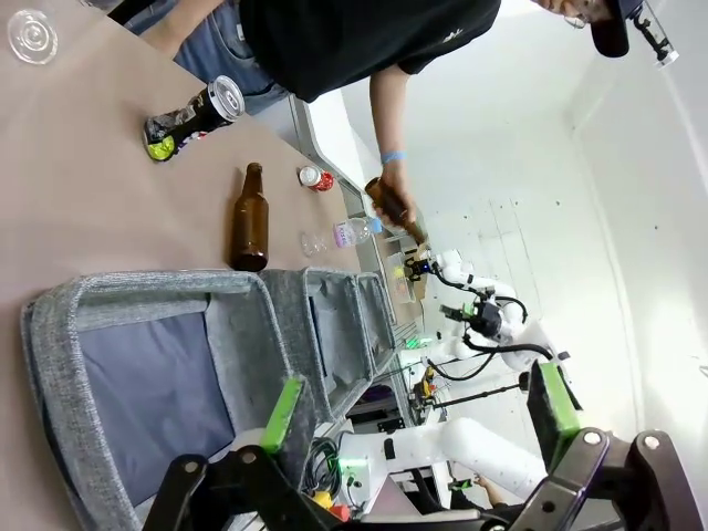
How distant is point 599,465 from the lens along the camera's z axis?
0.073m

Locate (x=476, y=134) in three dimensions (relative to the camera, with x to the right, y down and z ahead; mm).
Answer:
(1140, -1291, 3487)

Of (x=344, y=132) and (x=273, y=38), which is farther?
(x=344, y=132)

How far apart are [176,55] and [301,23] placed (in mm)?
245

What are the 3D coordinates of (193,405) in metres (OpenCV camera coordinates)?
(-0.178, 0.147, 0.400)

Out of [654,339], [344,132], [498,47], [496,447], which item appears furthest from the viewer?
[654,339]

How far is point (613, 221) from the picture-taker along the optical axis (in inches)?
119.53

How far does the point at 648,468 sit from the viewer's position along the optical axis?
6.9cm

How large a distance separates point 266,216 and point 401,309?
1666mm

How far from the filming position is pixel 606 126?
8.549ft

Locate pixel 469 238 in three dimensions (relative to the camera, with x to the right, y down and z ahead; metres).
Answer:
(1.042, -0.305, 3.521)

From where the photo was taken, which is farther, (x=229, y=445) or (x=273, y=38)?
(x=273, y=38)

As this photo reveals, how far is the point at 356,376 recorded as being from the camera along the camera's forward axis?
776 millimetres

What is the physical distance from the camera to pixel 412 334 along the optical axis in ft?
9.074

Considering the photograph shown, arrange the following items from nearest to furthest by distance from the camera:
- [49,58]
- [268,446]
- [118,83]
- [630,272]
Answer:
[268,446] → [49,58] → [118,83] → [630,272]

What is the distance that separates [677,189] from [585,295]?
1552 millimetres

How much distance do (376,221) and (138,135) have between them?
20.01 inches

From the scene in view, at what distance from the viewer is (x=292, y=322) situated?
52.2cm

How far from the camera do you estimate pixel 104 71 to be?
36.6 centimetres

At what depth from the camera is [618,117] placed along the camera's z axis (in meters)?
2.358

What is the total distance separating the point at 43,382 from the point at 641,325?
3.832 m

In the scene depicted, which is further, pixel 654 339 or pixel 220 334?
pixel 654 339

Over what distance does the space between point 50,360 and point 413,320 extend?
236.1cm
